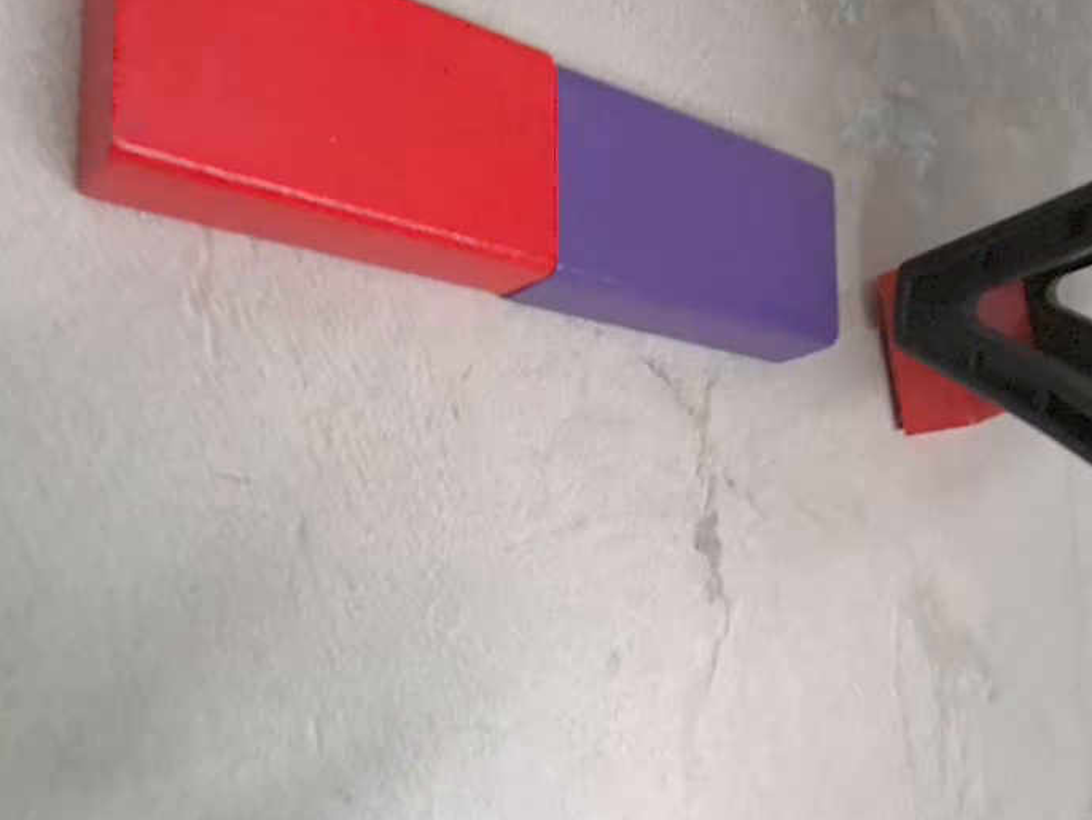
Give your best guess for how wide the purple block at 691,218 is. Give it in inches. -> roughly 1.2 in
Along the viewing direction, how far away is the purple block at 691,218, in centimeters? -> The camera is 16.2 cm from the purple block at 691,218.
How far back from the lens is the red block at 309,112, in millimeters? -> About 124 mm.
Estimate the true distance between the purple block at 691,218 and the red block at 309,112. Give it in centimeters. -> It's about 6.3 cm.
